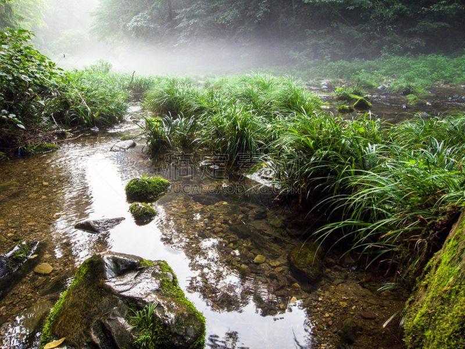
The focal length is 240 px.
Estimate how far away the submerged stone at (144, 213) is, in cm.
272.3
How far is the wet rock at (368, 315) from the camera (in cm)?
160.8
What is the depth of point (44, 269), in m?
1.940
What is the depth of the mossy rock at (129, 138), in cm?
524.0
